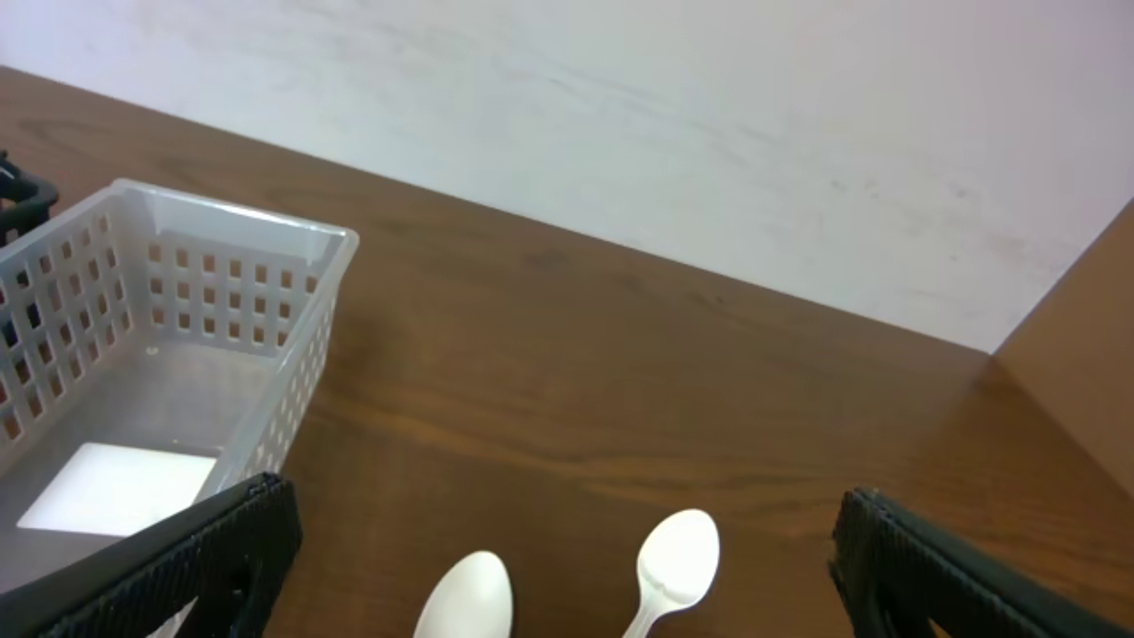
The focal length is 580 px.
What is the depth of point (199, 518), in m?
0.078
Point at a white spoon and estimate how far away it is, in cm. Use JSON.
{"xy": [679, 557], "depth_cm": 29.5}
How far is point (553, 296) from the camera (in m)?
0.501
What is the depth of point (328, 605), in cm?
23.9
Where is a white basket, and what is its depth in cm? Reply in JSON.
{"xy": [170, 286], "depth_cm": 31.7}
